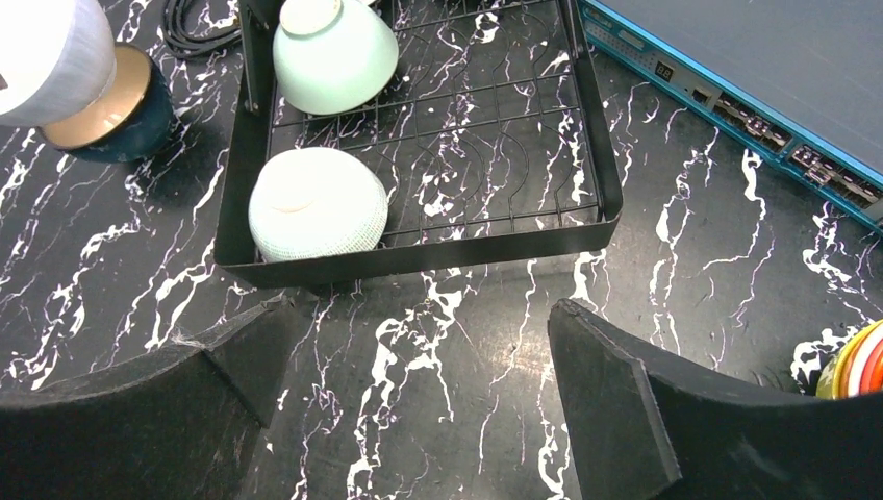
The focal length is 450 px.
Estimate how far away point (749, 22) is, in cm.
34.5
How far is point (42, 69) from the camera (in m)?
0.291
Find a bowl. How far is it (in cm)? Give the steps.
Pixel: (118, 132)
Edge pixels: (82, 159), (161, 72)
Apparent size = √((161 - 82)² + (159 - 72)²) = 118 px
Real size ≈ 10.7 cm
Depth = focal length · real size / apparent size = 450 · 10.7 / 118 = 40.8 cm
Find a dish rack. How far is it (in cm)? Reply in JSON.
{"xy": [479, 135], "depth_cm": 40.4}
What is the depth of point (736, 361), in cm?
30.2
